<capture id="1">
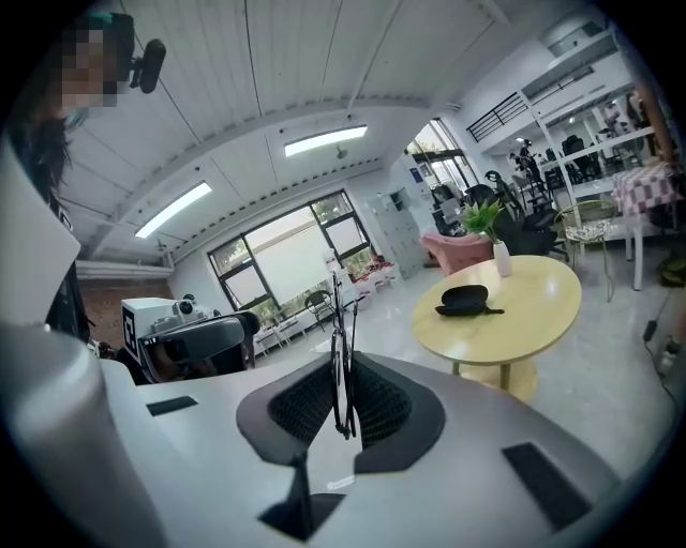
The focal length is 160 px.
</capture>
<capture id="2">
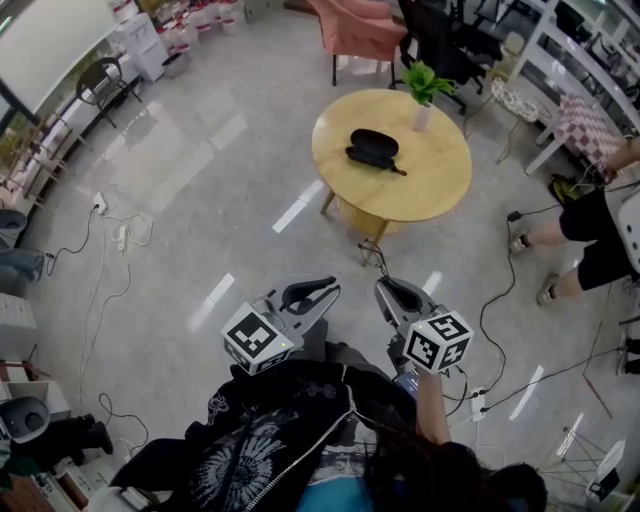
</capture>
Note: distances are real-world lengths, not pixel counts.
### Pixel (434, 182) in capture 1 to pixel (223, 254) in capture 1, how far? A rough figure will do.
Just about 21 feet.

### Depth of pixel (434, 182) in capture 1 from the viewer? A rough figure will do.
14 feet.

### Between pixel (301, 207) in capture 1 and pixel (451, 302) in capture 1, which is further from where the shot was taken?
Farther: pixel (301, 207) in capture 1

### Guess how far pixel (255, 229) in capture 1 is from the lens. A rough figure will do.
Roughly 11 feet.

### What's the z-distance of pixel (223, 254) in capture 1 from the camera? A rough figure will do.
11 feet from the camera.

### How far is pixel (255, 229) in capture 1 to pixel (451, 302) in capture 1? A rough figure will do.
About 13 feet apart.

